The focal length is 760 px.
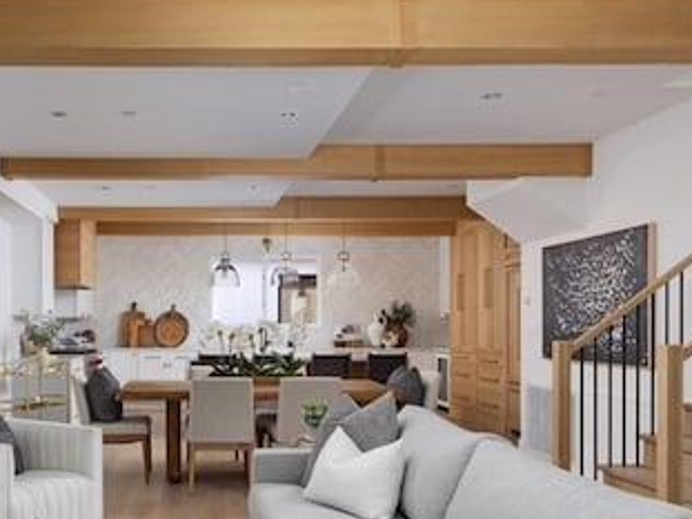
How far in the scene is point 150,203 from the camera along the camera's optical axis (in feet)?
26.4

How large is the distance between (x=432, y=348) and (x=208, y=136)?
20.9 ft

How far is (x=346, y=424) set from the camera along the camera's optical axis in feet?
11.8

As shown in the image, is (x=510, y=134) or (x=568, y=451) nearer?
(x=568, y=451)

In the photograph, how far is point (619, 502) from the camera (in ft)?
6.81

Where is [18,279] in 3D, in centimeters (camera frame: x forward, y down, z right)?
(753, 20, -343)

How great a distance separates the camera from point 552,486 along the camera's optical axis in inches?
92.6

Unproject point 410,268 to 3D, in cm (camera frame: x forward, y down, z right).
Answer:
(1105, 15, 86)

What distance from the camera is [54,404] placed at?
21.2 feet

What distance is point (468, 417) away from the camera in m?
9.38

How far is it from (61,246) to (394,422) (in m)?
6.15

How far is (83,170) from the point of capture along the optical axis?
5827 millimetres

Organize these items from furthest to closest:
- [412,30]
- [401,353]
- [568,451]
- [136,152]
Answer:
[401,353]
[136,152]
[568,451]
[412,30]

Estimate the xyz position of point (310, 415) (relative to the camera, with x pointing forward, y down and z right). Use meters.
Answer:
(4.69, 0.97, -0.23)

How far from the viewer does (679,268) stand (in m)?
5.09

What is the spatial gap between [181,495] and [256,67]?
10.1 ft

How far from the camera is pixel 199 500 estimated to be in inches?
201

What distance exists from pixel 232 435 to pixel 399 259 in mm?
5906

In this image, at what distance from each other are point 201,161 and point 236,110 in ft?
4.85

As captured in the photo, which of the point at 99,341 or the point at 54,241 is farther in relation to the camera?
the point at 99,341

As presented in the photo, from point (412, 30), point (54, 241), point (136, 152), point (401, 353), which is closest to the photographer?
point (412, 30)

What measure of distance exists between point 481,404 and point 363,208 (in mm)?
2640

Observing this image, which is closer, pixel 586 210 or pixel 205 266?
pixel 586 210
